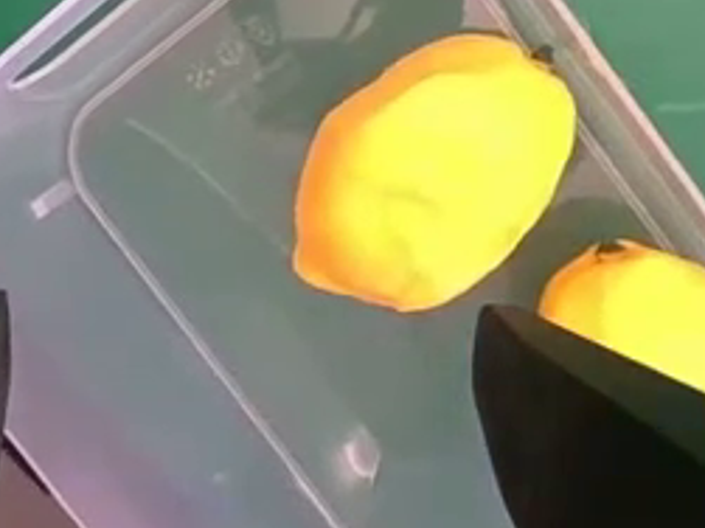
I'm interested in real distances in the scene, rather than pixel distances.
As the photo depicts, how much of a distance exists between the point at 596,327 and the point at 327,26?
0.098 metres

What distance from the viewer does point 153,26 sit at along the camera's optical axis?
0.784 ft

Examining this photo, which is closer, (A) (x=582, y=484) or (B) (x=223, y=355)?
(A) (x=582, y=484)

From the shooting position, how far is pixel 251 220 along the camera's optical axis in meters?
0.257

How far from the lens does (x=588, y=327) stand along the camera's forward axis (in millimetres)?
205

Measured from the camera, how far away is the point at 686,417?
8.5 cm

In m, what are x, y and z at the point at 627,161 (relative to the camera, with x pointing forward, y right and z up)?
(0.245, 0.067, 0.026)

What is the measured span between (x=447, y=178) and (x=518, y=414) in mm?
91

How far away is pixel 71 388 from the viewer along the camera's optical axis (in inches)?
11.07

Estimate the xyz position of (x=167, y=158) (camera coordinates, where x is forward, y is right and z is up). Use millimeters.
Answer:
(252, -52, 29)

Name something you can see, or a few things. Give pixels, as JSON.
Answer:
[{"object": "clear tub", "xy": [105, 88]}]

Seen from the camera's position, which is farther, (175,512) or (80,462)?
(175,512)

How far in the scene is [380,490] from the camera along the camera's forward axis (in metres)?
0.283

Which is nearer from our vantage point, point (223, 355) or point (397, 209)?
point (397, 209)

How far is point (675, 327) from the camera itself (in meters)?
0.203

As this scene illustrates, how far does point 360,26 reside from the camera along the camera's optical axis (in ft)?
0.776

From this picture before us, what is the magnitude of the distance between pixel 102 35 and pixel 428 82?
0.320ft
